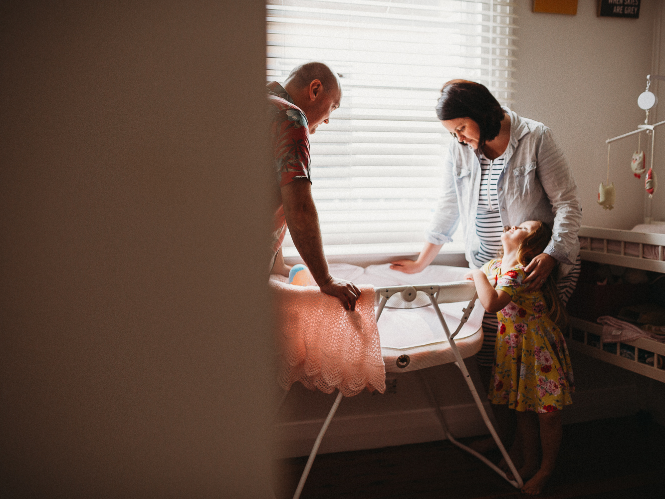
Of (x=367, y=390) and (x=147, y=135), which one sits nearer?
(x=147, y=135)

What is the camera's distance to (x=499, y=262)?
5.25ft

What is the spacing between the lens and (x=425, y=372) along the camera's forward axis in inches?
74.0

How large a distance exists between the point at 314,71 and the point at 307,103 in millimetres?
98

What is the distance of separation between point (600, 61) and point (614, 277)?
107 cm

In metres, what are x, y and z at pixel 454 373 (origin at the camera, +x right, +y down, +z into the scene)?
(0.56, 0.56, 1.94)

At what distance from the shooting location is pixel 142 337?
0.32 metres

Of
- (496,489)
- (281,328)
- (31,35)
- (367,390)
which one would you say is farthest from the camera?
(367,390)

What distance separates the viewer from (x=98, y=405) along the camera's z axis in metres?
0.32

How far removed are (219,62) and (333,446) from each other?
5.85ft

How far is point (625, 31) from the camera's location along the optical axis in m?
2.12

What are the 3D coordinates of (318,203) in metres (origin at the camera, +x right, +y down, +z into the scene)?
(-0.06, -0.20, 1.83)

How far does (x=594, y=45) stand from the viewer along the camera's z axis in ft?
6.84

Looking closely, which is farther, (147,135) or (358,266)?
(358,266)

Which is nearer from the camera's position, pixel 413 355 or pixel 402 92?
pixel 413 355

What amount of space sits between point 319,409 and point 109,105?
1.67 m

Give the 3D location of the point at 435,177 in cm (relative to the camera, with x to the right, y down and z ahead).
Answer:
(47, -33, 196)

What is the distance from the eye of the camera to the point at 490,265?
161 centimetres

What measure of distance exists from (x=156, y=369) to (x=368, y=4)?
1.87 metres

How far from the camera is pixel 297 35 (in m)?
1.71

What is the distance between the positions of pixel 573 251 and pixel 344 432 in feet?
3.77

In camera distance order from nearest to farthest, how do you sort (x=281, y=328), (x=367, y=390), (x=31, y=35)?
(x=31, y=35)
(x=281, y=328)
(x=367, y=390)

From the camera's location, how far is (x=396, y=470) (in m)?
1.67
